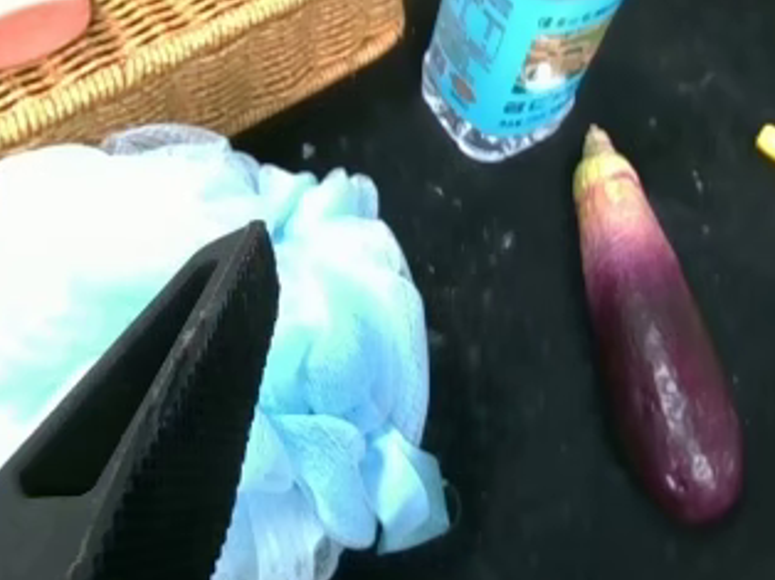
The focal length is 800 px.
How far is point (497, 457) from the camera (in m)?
0.295
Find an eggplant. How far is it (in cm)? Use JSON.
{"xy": [677, 425], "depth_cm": 28.2}
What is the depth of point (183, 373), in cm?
9.2
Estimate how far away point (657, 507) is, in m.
0.299
